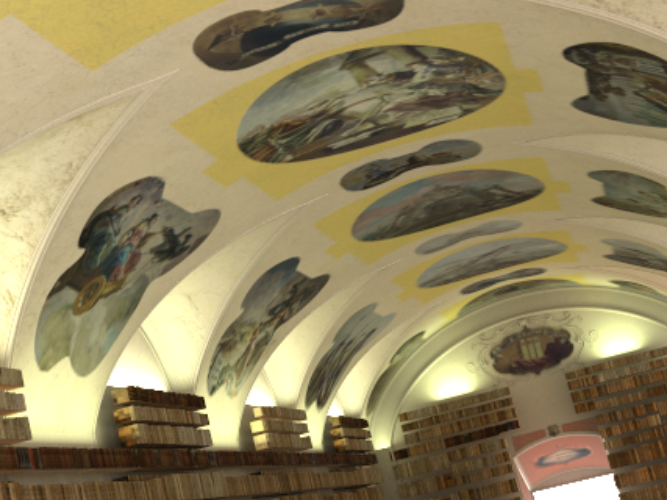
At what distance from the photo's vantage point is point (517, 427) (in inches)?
1609

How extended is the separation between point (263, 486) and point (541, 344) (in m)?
16.3

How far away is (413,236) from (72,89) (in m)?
15.2

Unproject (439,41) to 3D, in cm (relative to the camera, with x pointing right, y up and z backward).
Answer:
(131, 258, -1720)

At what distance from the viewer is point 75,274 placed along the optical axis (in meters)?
18.7

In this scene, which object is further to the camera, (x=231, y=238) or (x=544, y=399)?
(x=544, y=399)

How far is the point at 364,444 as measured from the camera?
39143mm

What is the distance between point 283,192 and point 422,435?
20.6 metres

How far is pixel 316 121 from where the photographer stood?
19508 millimetres

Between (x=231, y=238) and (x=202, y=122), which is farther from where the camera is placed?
(x=231, y=238)

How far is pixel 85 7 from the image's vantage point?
43.9 ft

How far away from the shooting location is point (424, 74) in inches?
730

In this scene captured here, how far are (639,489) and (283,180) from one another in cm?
2209

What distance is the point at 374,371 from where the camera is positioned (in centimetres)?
4033

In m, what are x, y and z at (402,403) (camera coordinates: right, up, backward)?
(2.08, -4.68, -42.47)

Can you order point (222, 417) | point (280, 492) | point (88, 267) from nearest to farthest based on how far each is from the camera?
point (88, 267) → point (222, 417) → point (280, 492)

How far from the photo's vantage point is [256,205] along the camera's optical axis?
72.1 ft

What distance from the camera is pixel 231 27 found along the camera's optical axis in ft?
50.0

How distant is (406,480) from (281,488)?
13.6 metres

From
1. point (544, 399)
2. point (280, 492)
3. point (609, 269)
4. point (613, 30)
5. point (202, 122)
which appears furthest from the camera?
point (544, 399)

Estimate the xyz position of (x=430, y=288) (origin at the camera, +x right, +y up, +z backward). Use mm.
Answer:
(2479, -981, -35870)

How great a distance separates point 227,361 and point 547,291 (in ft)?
57.0

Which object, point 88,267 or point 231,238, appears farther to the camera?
point 231,238
